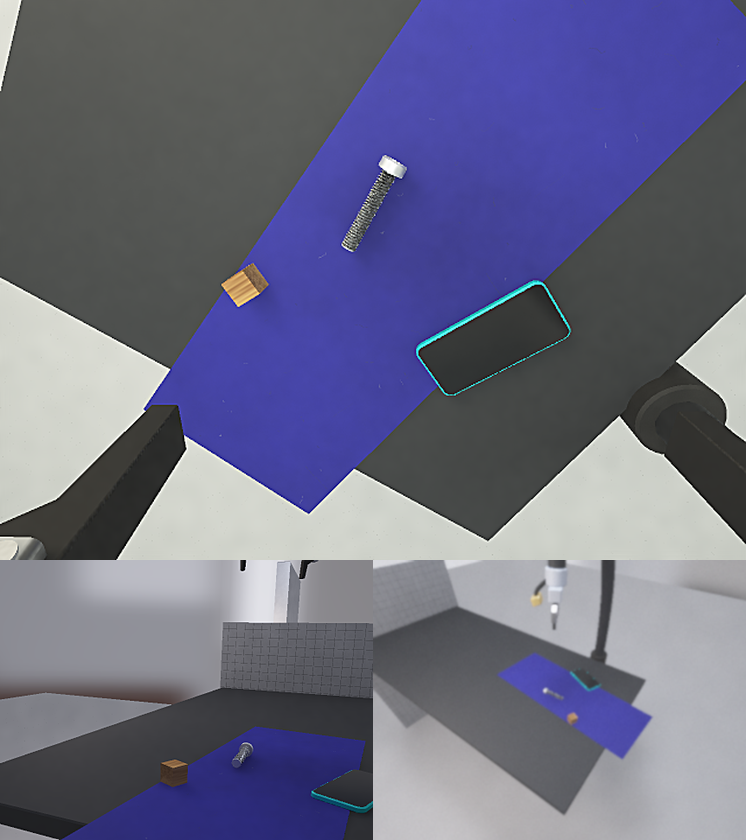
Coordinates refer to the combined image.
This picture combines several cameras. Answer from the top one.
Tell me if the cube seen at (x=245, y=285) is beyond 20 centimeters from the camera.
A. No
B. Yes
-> B.
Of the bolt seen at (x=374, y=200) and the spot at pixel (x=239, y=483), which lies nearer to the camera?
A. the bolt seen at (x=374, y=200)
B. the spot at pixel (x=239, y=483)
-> A.
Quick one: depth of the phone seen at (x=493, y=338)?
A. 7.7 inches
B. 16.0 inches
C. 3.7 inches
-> B.
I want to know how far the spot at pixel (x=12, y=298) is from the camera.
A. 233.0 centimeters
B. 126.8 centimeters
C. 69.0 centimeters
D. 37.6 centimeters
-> B.
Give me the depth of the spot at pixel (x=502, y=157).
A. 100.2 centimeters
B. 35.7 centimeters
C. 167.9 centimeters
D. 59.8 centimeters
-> B.
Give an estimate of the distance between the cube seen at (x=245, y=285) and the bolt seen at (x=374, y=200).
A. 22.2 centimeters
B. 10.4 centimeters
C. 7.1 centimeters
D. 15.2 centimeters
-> D.
